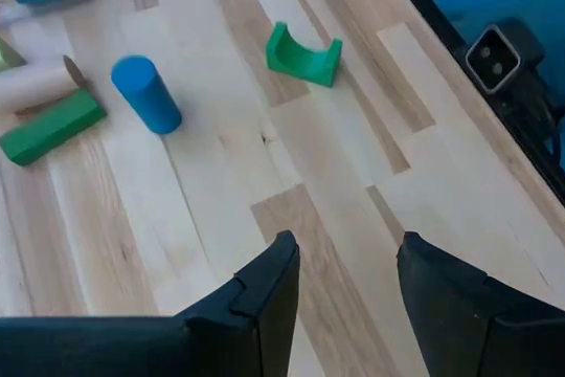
If you spun the picture half a turn, which of the green bar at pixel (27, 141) or the green arch block at pixel (309, 64) would sit higher in the frame?
1. the green arch block
2. the green bar
Answer: 2
Were the green bar exchanged with an item placed at the very middle of the picture, in which direction, right or left, would the green bar be carried?
1. right
2. left
Answer: 1
If one arm comes in from the left edge of the photo and another from the right, which arm is nearer to the green bar, right or left?
1. right
2. left
Answer: 2
Suppose an object were set at the exact midpoint of the tan cylinder at pixel (25, 87) and the blue cylinder at pixel (135, 76). Would it show up left of the tan cylinder at pixel (25, 87) in the image?
1. no
2. yes
Answer: 1
If the tan cylinder at pixel (25, 87) were pushed a little toward the right edge of the frame, would it get farther from the centre?
1. no
2. yes
Answer: 1
